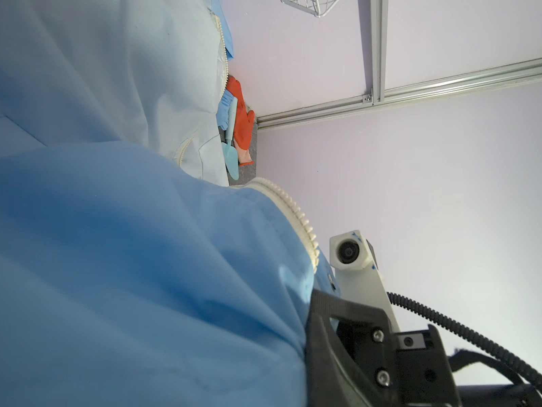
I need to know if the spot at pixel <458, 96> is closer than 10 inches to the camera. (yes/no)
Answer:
No.
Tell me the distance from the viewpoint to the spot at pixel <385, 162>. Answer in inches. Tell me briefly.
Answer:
25.0 inches from the camera.
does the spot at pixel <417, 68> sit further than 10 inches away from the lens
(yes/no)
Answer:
Yes.
